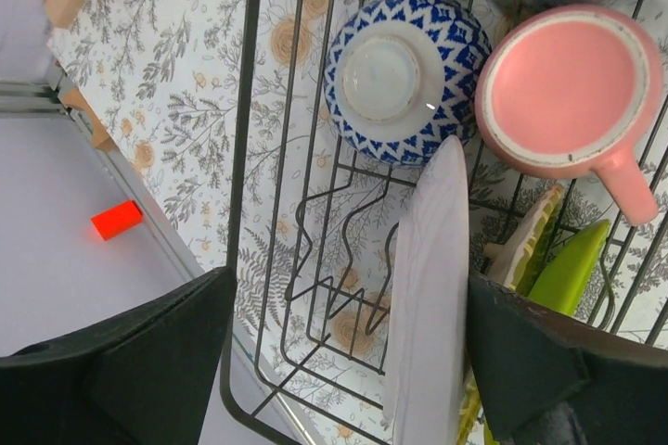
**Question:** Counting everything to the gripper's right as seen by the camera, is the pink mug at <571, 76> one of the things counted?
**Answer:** Yes

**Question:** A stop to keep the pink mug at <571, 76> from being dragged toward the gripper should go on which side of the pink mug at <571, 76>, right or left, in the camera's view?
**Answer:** Left

